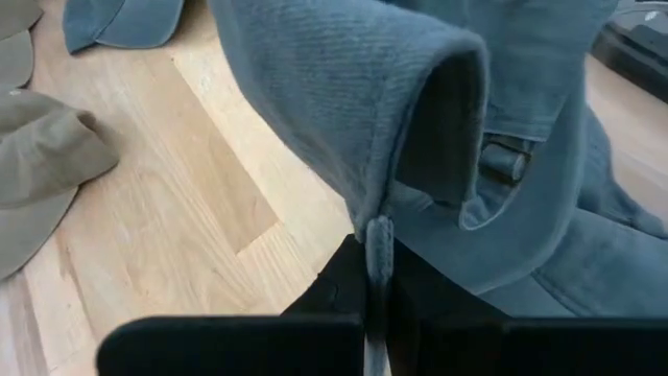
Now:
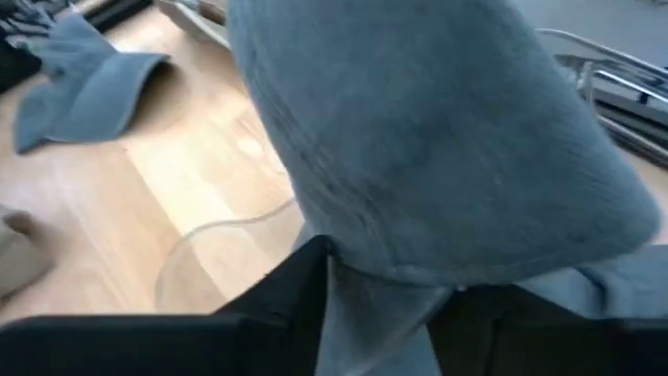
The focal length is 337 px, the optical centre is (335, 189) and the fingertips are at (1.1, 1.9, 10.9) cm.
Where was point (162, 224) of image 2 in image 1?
[212, 134]
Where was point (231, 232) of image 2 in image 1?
[274, 148]
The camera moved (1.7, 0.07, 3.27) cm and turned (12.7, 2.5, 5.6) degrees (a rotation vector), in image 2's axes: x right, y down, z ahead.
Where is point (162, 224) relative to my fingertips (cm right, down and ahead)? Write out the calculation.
Same point in image 1: (212, 134)
Lens distortion: small
Corrected for the turn = (212, 134) rotated by (-12.7, -2.5, -5.6) degrees = (195, 222)
Shift in x = 195 - 162 = 33 px
Pixels from centre = 195 - 335 = -140 px
Depth = (focal length * move right - pixels from centre * move ahead) / shift = (337 * 1.7 - (-140) * 3.27) / 33 = (572.9 - (-457.8)) / 33 = 1030.7 / 33 = 31.2 cm
Right of the camera ≈ -16.2 cm
Down from the camera ≈ 3.2 cm
Offset = (right, down, depth) - fingertips = (-16.2, 3.2, 31.2) - (1.1, 1.9, 10.9) = (-17.3, 1.3, 20.3) cm
Between the fingers? no
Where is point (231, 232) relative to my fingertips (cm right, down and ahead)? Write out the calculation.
Same point in image 1: (274, 148)
Lens distortion: small
Corrected for the turn = (274, 148) rotated by (-12.7, -2.5, -5.6) degrees = (259, 230)
Shift in x = 259 - 231 = 28 px
Pixels from centre = 259 - 335 = -76 px
Depth = (focal length * move right - pixels from centre * move ahead) / shift = (337 * 1.7 - (-76) * 3.27) / 28 = (572.9 - (-248.52)) / 28 = 821.42 / 28 = 29.3 cm
Right of the camera = (x - centre x) * depth / focal length = (231 - 335) * 29.3 / 337 = -9.0 cm
Down from the camera = (y - centre y) * depth / focal length = (232 - 189) * 29.3 / 337 = 3.7 cm
Offset = (right, down, depth) - fingertips = (-9.0, 3.7, 29.3) - (1.1, 1.9, 10.9) = (-10.1, 1.8, 18.4) cm
Between the fingers? no
